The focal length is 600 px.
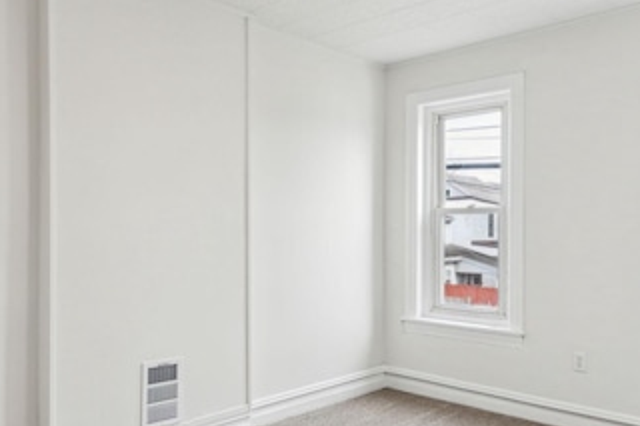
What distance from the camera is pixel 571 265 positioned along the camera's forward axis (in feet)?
13.1

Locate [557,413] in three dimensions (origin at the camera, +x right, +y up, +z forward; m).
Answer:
(1.50, -1.29, 3.96)

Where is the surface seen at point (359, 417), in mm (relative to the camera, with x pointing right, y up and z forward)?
(252, -1389, 4078)

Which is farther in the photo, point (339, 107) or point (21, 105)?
point (339, 107)

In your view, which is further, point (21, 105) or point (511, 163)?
point (511, 163)

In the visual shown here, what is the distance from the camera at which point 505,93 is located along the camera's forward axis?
14.2 ft

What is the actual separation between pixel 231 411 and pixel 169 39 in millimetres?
2194

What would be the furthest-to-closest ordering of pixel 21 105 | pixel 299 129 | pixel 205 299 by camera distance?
pixel 299 129 → pixel 205 299 → pixel 21 105

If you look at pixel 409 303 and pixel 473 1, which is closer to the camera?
pixel 473 1

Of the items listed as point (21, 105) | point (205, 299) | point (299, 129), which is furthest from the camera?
point (299, 129)

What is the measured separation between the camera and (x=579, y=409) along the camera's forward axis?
3.87 m

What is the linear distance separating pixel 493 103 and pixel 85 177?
292 cm

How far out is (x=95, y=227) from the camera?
293cm

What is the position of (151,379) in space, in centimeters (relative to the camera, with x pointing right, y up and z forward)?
(-92, -89, 314)

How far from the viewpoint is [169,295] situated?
3261mm

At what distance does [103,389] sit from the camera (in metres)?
2.92

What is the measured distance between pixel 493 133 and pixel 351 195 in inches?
44.0

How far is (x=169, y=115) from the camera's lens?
10.8 ft

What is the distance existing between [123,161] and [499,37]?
2.73 metres

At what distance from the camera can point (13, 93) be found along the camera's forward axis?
107 inches

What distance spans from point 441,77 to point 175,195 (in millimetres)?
2341

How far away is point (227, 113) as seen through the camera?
364 cm

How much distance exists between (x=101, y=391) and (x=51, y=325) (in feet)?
1.46
